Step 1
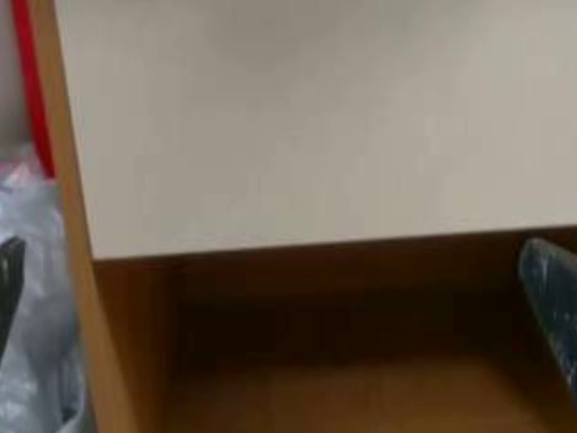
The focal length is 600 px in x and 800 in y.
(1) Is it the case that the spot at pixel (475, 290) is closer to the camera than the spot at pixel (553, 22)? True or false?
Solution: False
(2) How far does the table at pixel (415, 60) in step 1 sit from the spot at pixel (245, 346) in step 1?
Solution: Approximately 36.9 cm
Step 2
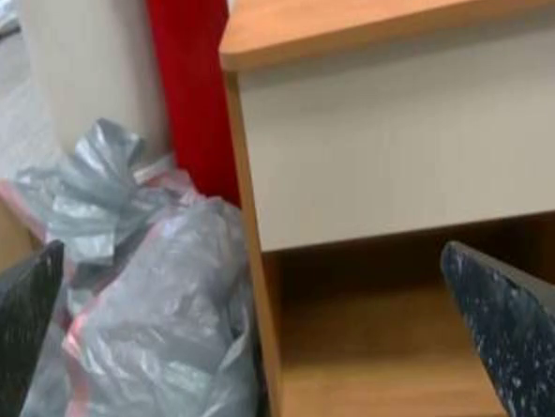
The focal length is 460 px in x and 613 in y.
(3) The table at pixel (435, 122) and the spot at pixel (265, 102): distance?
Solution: Approximately 15.1 cm
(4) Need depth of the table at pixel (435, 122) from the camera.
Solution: Approximately 43.2 cm
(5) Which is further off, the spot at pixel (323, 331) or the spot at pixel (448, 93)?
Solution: The spot at pixel (323, 331)
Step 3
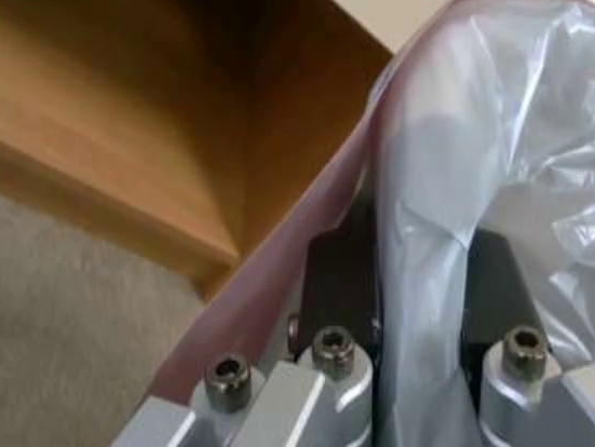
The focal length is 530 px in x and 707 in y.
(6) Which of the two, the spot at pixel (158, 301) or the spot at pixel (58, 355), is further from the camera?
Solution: The spot at pixel (158, 301)
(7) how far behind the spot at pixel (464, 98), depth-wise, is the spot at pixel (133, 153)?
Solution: Approximately 33.2 cm
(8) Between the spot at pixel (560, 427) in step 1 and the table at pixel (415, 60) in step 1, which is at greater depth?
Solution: The spot at pixel (560, 427) in step 1
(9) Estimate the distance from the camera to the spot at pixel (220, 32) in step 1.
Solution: Approximately 28.4 cm
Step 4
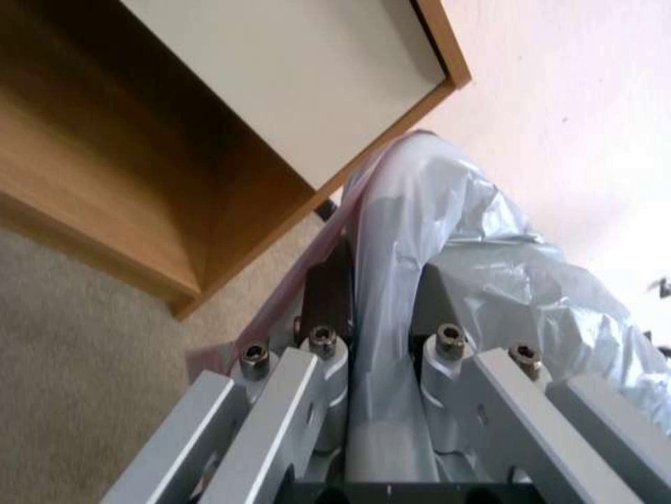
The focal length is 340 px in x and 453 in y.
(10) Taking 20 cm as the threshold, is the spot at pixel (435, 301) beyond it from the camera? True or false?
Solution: False
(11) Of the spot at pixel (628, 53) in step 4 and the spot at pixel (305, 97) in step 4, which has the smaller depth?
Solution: The spot at pixel (305, 97) in step 4
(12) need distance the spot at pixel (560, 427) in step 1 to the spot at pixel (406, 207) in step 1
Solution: Approximately 30.3 cm
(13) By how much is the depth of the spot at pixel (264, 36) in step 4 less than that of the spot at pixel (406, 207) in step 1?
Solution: 8.8 cm
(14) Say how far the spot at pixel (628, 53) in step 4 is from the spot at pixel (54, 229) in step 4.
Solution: Approximately 100.8 cm
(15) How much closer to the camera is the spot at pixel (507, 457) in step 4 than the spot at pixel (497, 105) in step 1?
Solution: 23.6 cm
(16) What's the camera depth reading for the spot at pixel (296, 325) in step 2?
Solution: Approximately 71.5 cm
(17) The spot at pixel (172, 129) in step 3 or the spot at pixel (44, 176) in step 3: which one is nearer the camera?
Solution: The spot at pixel (44, 176) in step 3
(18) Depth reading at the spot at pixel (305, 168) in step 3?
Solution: Approximately 43.1 cm
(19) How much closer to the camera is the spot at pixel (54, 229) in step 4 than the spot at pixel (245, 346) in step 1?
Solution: 23.7 cm
